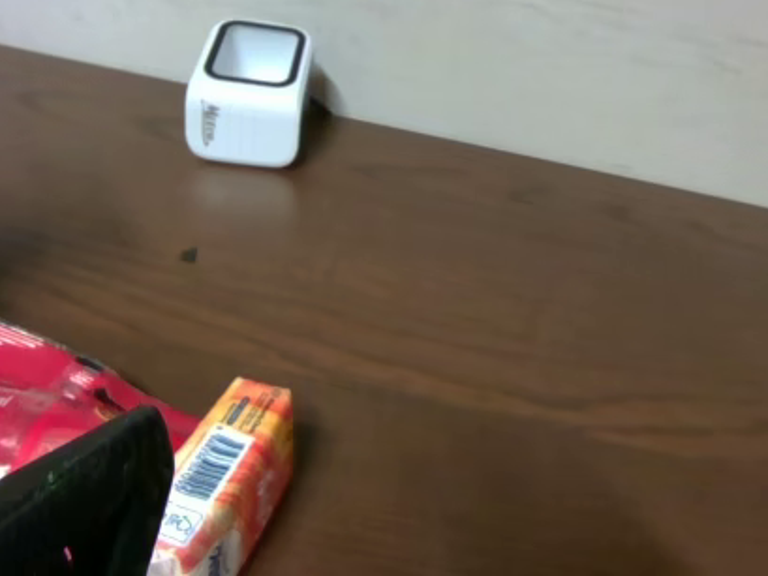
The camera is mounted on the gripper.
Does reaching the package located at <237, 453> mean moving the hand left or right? Left.
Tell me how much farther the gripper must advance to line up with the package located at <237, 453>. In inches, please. 3.6 in.
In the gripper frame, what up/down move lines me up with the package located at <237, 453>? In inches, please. Down by 3.4 in.
